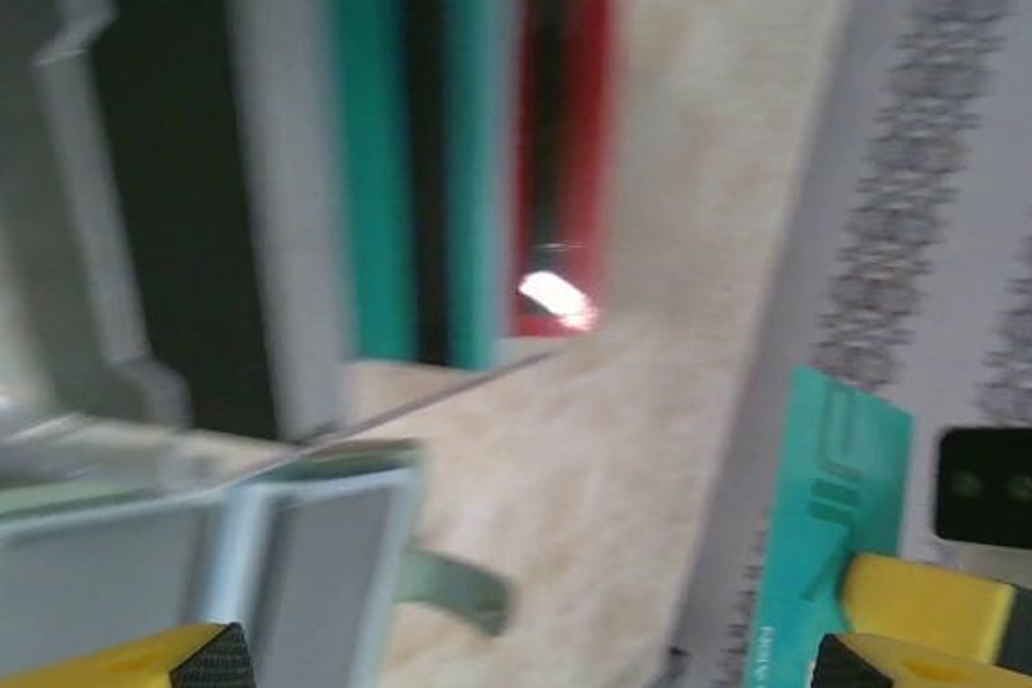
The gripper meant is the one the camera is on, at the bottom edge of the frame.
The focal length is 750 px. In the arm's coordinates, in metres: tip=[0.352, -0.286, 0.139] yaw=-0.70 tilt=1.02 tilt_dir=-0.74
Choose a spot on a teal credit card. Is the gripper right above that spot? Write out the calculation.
Teal credit card: pixel (847, 443)
Spot straight below the gripper: (23, 410)
Offset right in the image ≈ 0.126 m
Offset up in the image ≈ -0.027 m
Image right, in the arm's axes = (cos(yaw), sin(yaw)) = (cos(-0.70), sin(-0.70)) = (0.765, -0.644)
Image up, in the arm's axes = (-sin(yaw), cos(yaw)) = (0.644, 0.765)
Move = offset right · image right + offset up · image up = 0.126 · (0.765, -0.644) + (-0.027) · (0.644, 0.765) = (0.079, -0.102) m
Target = tip + move = (0.352, -0.286) + (0.079, -0.102) = (0.431, -0.388) m
Length of the move = √(0.079² + (-0.102)²) = 0.129 m
Lined up (within 0.02 m)? 0.129 ≥ 0.02, so no
